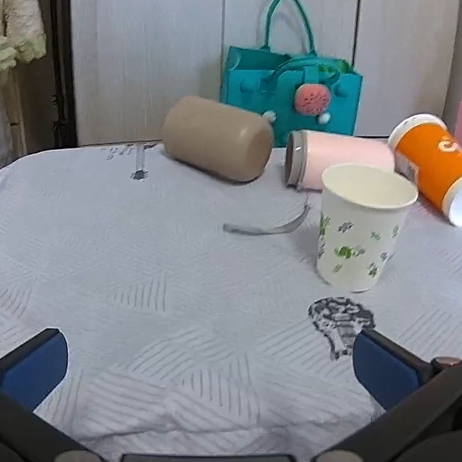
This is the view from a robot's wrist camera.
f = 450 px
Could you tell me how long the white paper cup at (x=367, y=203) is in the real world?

96 millimetres

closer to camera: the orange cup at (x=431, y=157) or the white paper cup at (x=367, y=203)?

the white paper cup

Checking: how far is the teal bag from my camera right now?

854 millimetres

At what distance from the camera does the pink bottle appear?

437 millimetres

